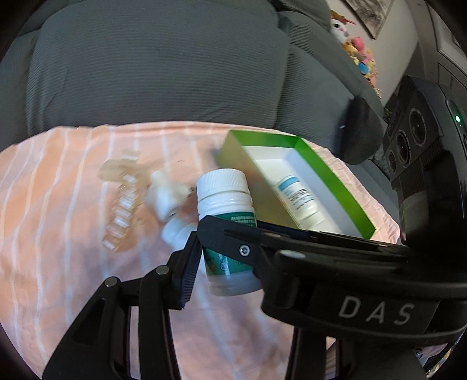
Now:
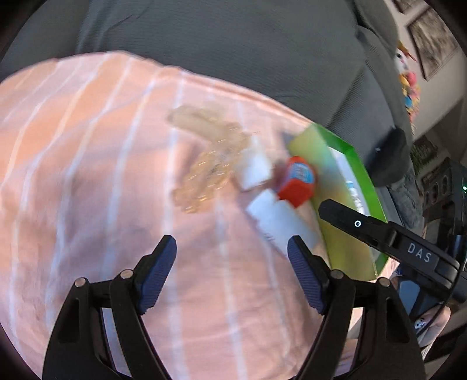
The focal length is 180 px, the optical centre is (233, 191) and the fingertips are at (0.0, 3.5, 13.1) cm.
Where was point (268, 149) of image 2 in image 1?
[193, 173]
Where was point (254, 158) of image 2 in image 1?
[158, 191]
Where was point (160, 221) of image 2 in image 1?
[97, 262]
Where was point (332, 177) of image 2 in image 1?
[258, 180]
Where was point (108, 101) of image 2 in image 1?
[56, 173]
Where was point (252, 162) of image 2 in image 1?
[157, 195]
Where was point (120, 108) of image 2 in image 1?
[65, 176]
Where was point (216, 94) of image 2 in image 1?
[143, 137]
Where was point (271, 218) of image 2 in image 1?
[181, 242]
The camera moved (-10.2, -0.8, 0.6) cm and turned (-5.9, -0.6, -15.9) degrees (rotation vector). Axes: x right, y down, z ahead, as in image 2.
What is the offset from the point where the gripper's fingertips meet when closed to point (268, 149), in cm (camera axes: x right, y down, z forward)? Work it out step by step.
In image 1: (193, 173)
Lens distortion: small
Corrected for the turn = (193, 173) rotated by (5.9, 0.6, 15.9) degrees = (203, 144)
Parallax in x = 203 − 268 = -65 px
Pixels from centre = 203 − 233 = -30 px
Depth = (focal length × move right − pixels from centre × move ahead) ÷ parallax = (180 × (-10.2) − (-30) × 0.6) ÷ (-65) = (-1836 − (-18)) ÷ (-65) = -1818 ÷ (-65) = 28.0 cm
Right of the camera ≈ 5.7 cm
Down from the camera ≈ -6.8 cm
Offset = (right, down, depth) − fingertips = (5.7, -6.8, 28.0) − (0.0, 3.5, 13.1) = (5.7, -10.3, 14.9) cm
Is that point where the fingertips would close? no
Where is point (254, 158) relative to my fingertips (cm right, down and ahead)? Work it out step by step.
In image 1: (158, 191)
Lens distortion: small
Corrected for the turn = (158, 191) rotated by (5.9, 0.6, 15.9) degrees = (165, 152)
Parallax in x = 165 − 254 = -89 px
Pixels from centre = 165 − 233 = -68 px
Depth = (focal length × move right − pixels from centre × move ahead) ÷ parallax = (180 × (-10.2) − (-68) × 0.6) ÷ (-89) = (-1836 − (-40.8)) ÷ (-89) = -1795.2 ÷ (-89) = 20.2 cm
Right of the camera = (x − centre x) × depth ÷ focal length = (254 − 233) × 20.2 ÷ 180 = 2.4 cm
Down from the camera = (y − centre y) × depth ÷ focal length = (158 − 191) × 20.2 ÷ 180 = -3.7 cm
Offset = (right, down, depth) − fingertips = (2.4, -3.7, 20.2) − (0.0, 3.5, 13.1) = (2.4, -7.2, 7.1) cm
Is that point where the fingertips would close? no
